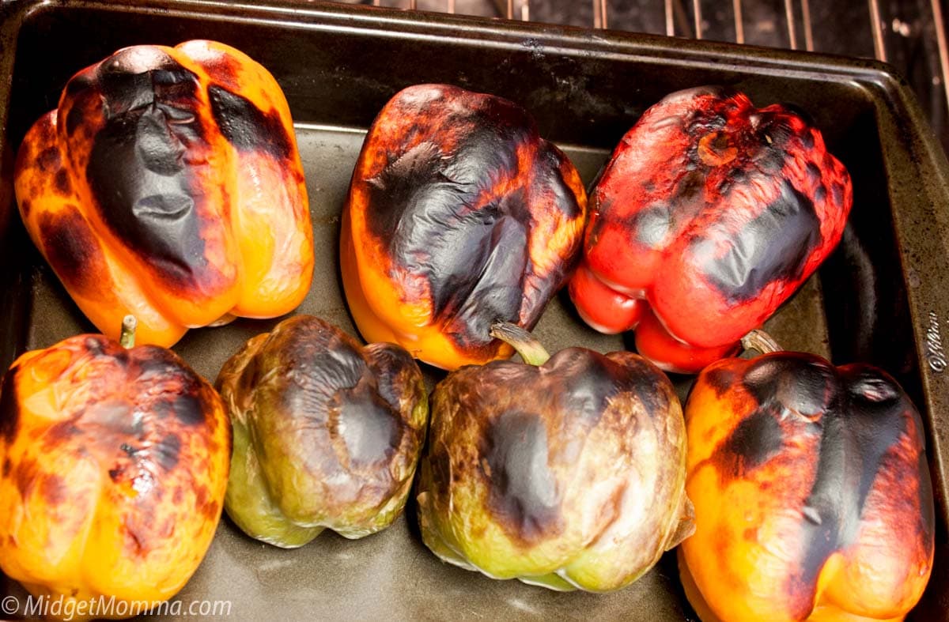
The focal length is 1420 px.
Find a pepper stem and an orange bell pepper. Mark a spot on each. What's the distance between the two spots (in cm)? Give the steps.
Pepper stem: pixel (520, 342), depth: about 41.9 cm
Orange bell pepper: pixel (171, 191), depth: about 39.9 cm
Difference in the image plane: about 10.8 cm
Depth difference = 41.9 - 39.9 = 2.0 cm
Total distance = sqrt(difference in the image plane^2 + depth difference^2) = sqrt(10.8^2 + 2.0^2) = 11.0 cm
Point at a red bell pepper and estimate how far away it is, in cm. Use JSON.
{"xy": [706, 224], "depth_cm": 43.1}
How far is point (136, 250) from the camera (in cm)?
40.2
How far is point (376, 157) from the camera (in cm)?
43.2
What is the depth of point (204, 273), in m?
0.40
